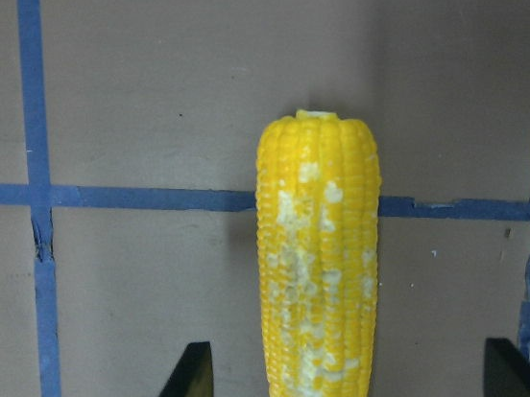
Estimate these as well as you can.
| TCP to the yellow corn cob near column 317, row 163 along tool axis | 0.009 meters |
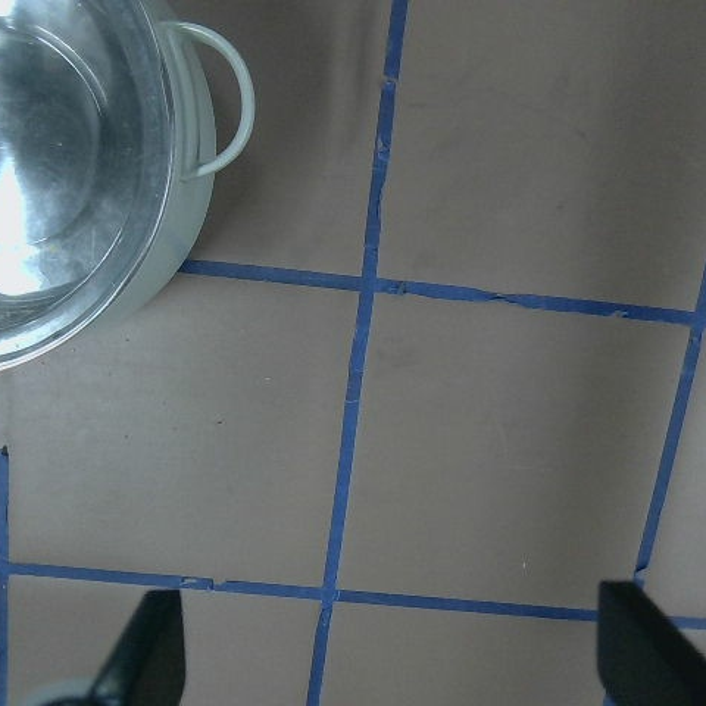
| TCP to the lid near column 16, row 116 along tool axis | 0.219 meters |
